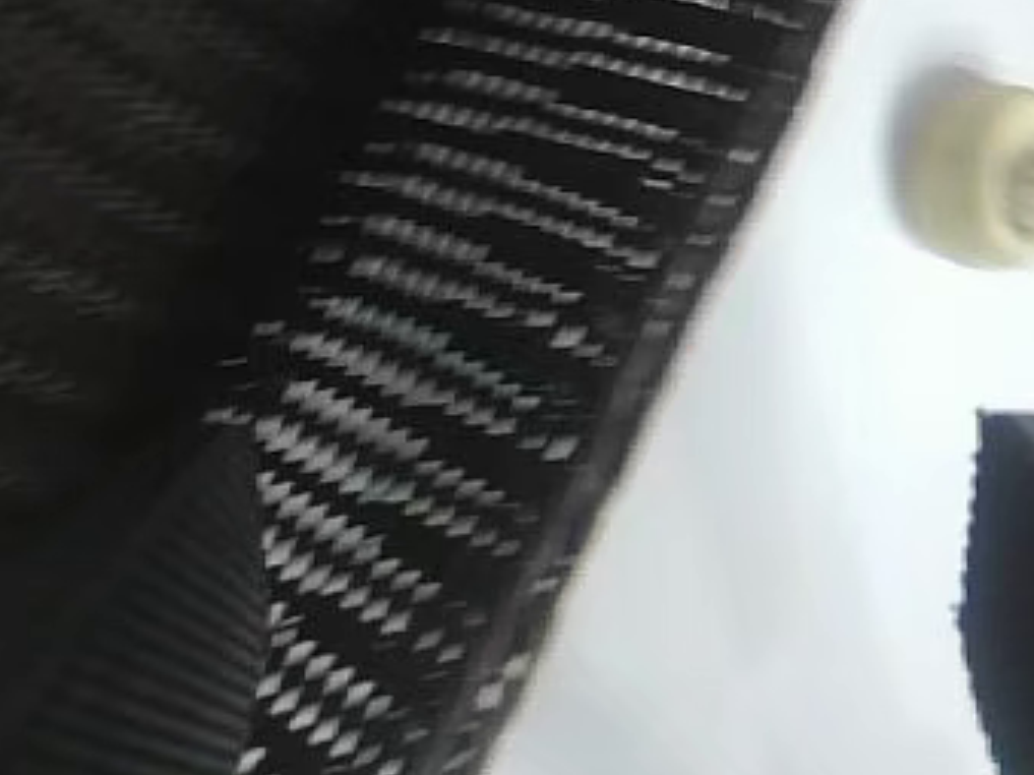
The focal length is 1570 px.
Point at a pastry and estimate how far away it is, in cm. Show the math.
Pixel: (986, 163)
Edge pixels: (995, 83), (995, 266)
Apparent span = 266 − 83 = 183 px
Actual span ≈ 6.2 cm
Depth = focal length × actual span / apparent span = 1570 × 6.2 / 183 = 53.2 cm
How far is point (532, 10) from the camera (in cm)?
38.7
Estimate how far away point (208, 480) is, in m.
0.102
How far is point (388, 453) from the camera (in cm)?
33.9
